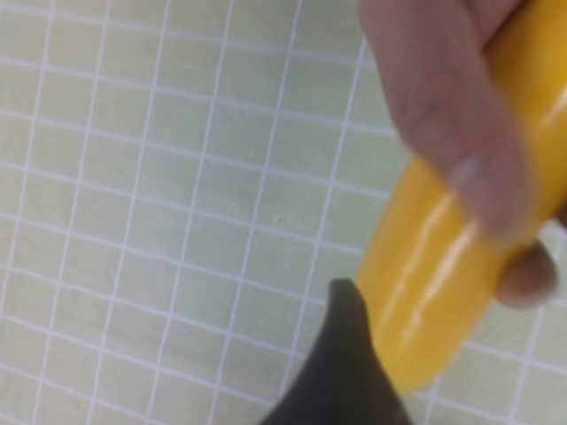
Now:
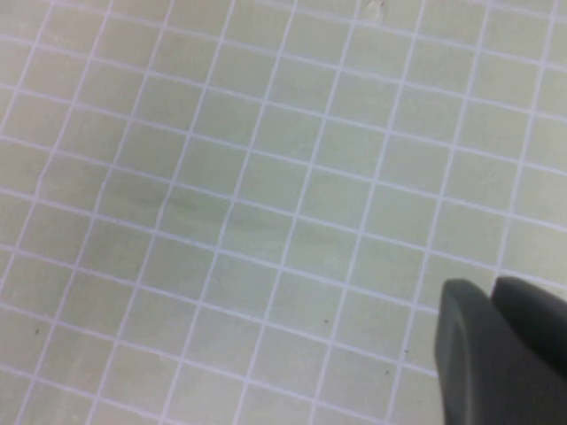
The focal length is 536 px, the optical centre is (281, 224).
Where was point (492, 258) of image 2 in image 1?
out of view
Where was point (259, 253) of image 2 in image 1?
out of view
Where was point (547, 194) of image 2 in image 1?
out of view
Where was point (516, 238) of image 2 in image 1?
out of view
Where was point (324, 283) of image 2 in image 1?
out of view
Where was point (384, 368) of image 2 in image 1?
out of view
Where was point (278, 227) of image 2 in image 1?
out of view
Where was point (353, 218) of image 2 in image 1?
out of view
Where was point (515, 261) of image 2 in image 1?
out of view
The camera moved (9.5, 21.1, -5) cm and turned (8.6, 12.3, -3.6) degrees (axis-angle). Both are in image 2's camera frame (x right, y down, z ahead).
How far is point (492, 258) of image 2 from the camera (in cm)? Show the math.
In image 1: out of view, so can't triangulate
Estimated depth ≈ 33.1 cm
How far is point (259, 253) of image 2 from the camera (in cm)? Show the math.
In image 1: out of view, so can't triangulate
Estimated depth ≈ 34.0 cm
